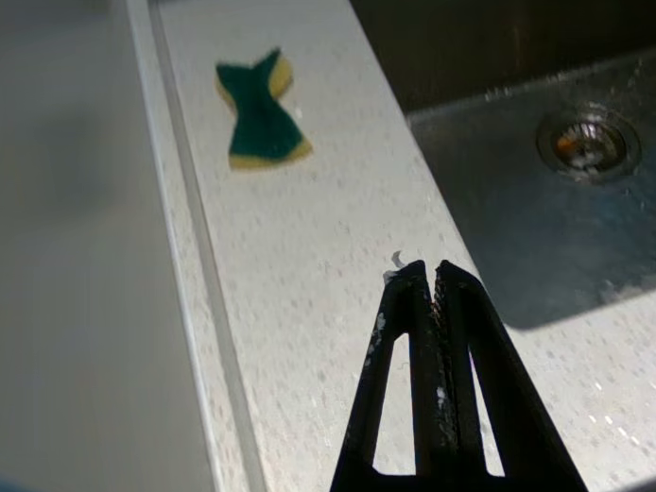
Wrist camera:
Q1. Farther one, the drain at pixel 586,135 or the sponge at pixel 270,142?
A1. drain

Q2. Could a parallel gripper set to 6cm close around the drain at pixel 586,135?
A2. No.

